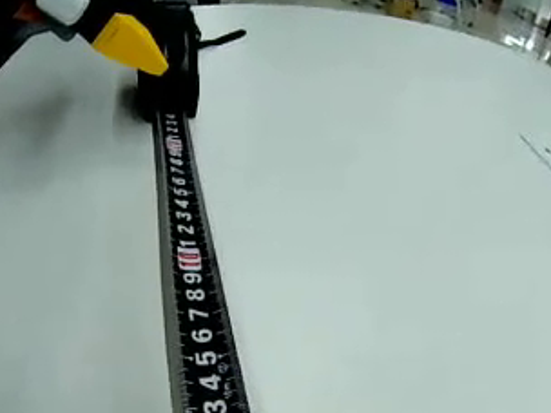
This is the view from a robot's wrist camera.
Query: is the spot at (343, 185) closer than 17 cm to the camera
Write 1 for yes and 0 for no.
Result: 0
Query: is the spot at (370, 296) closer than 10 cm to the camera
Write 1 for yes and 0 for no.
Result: 0
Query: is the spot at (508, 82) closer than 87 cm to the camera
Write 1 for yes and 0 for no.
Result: 1
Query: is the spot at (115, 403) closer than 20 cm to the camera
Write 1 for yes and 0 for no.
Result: 1
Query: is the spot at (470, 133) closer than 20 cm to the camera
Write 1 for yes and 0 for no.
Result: 0
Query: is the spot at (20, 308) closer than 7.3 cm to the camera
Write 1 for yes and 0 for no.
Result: 0
